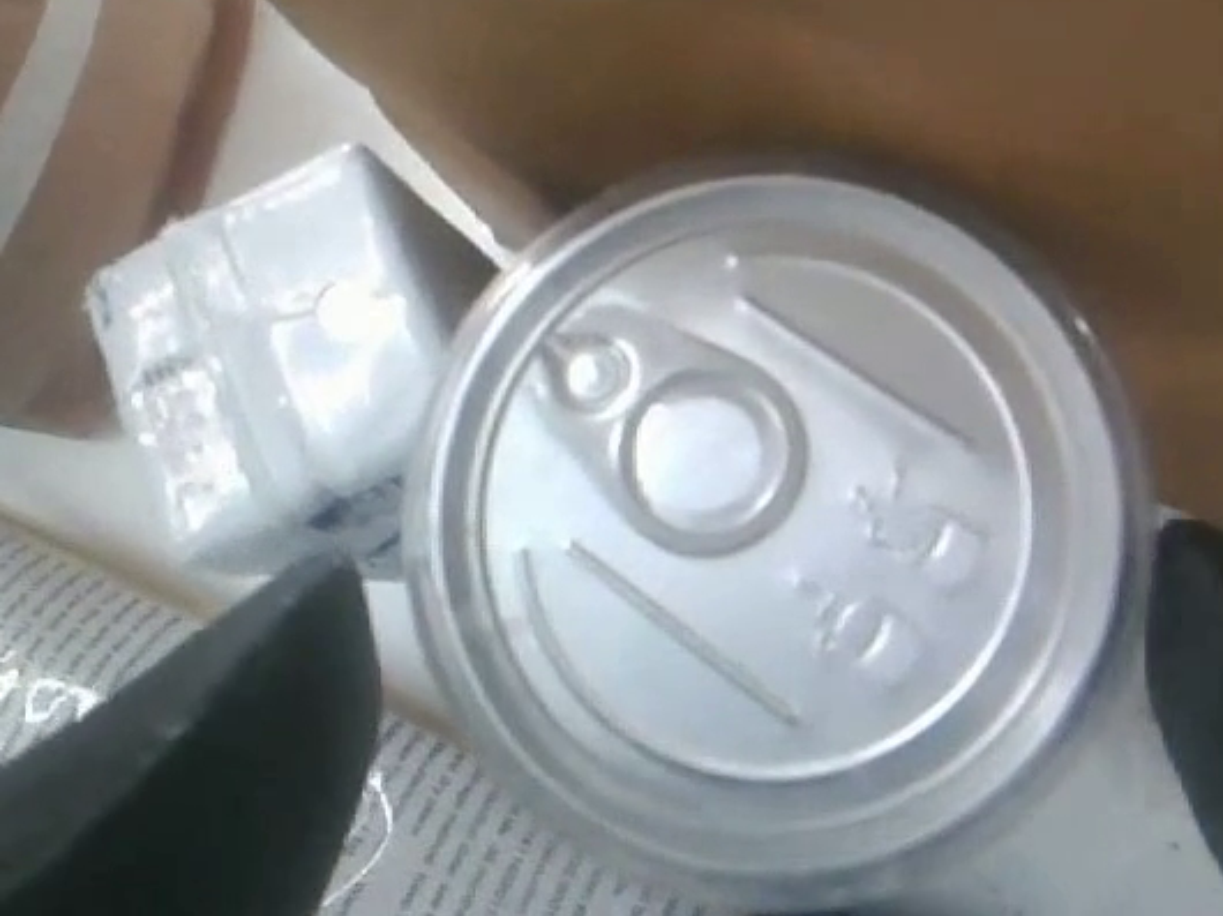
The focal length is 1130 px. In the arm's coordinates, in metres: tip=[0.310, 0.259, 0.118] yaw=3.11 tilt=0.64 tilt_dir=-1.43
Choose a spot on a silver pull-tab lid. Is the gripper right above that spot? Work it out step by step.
Silver pull-tab lid: at (762, 534)
Where the gripper would land: (750, 643)
Gap right in the picture ≈ 0.003 m
Gap up in the picture ≈ 0.010 m
Picture right, in the arm's axes = (cos(yaw), sin(yaw)) = (cos(3.11), sin(3.11)) = (-1.000, 0.032)
Picture up, in the arm's axes = (-sin(yaw), cos(yaw)) = (-0.032, -1.000)
Move = gap right × picture right + gap up × picture up = 0.003 × (-1.000, 0.032) + 0.010 × (-0.032, -1.000) = (-0.003, -0.010) m
New position = tip + move = (0.310, 0.259) + (-0.003, -0.010) = (0.307, 0.249) m
Distance to move = √((-0.003)² + (-0.010)²) = 0.010 m
Lined up (within 0.02 m)? 0.010 < 0.02, so yes
